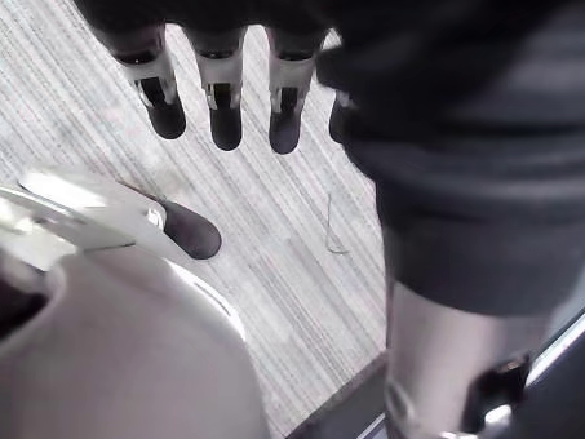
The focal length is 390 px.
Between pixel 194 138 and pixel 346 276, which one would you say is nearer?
pixel 194 138

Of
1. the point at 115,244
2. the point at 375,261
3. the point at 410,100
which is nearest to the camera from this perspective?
the point at 410,100

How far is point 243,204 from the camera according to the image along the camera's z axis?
1.967 feet

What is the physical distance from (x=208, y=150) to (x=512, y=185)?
0.555 meters

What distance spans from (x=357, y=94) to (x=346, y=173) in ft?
1.916

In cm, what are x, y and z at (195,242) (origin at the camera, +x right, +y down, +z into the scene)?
(-14.3, 3.3, 56.6)

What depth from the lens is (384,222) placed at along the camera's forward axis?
85 mm

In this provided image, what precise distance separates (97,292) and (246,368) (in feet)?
0.277

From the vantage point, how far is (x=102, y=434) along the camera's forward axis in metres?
0.094

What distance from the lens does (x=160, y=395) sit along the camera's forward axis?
0.378 feet

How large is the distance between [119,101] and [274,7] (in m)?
0.544

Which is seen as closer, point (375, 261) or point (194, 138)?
point (194, 138)

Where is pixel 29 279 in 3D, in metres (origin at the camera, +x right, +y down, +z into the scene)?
(-0.087, 0.020, 0.124)

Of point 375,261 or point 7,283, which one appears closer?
point 7,283

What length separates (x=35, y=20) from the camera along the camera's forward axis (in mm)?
522

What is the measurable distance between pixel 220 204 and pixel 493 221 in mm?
542

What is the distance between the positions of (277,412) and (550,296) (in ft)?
1.960

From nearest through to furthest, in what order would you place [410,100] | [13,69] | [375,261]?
[410,100], [13,69], [375,261]

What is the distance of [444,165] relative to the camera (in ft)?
0.217

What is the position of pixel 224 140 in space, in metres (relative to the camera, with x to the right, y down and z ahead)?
(-0.034, -0.039, 0.193)

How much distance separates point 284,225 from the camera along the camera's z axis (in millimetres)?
616

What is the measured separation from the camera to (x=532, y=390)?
569 mm

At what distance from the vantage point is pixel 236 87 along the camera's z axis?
0.161 m
